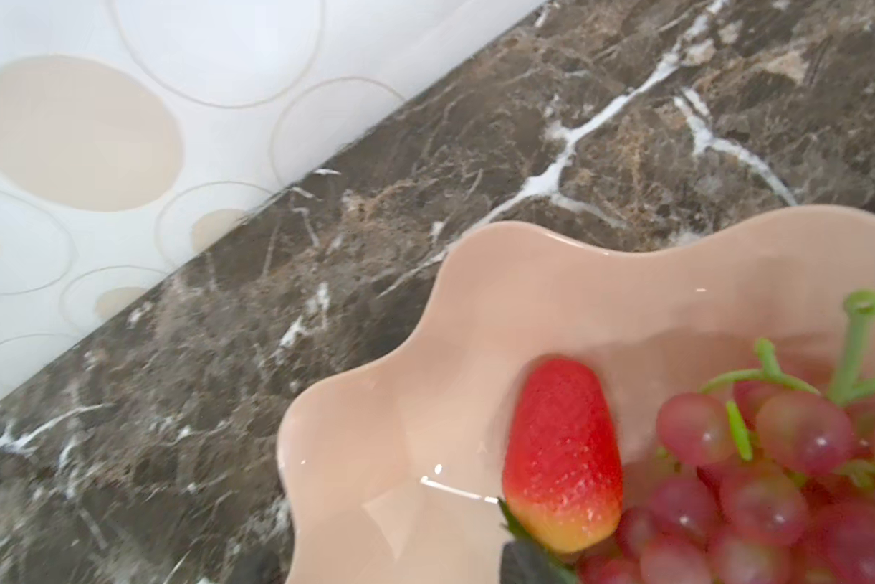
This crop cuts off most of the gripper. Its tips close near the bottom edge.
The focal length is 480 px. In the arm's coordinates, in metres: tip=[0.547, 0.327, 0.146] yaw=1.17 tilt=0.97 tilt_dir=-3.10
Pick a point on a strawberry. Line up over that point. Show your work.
Strawberry: at (561, 456)
Where the gripper would land: (550, 528)
Gap right in the image ~ 0.017 m
Gap up in the image ~ 0.024 m
Image right, in the arm's axes = (cos(yaw), sin(yaw)) = (cos(1.17), sin(1.17)) = (0.390, 0.921)
Image up, in the arm's axes = (-sin(yaw), cos(yaw)) = (-0.921, 0.390)
Move = gap right * image right + gap up * image up = 0.017 * (0.390, 0.921) + 0.024 * (-0.921, 0.390) = (-0.015, 0.025) m
New position = tip + move = (0.547, 0.327) + (-0.015, 0.025) = (0.532, 0.352) m
Length of the move = sqrt((-0.015)**2 + 0.025**2) = 0.029 m
Lined up before moving (within 0.02 m)? 0.029 >= 0.02, so no
